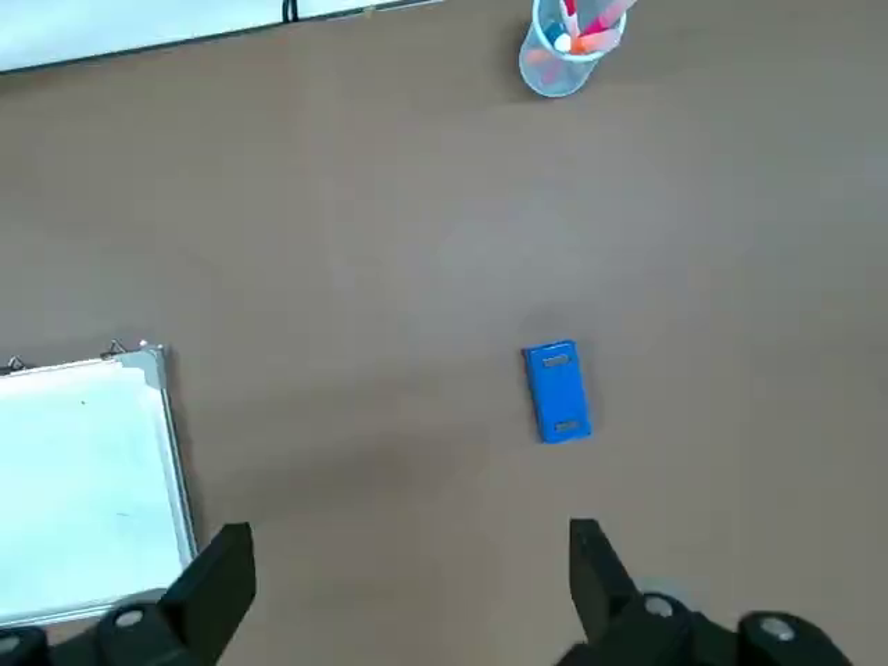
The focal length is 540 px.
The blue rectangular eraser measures 5.6 centimetres across.
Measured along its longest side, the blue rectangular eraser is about 10.8 centimetres.
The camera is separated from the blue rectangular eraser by 58.7 centimetres.
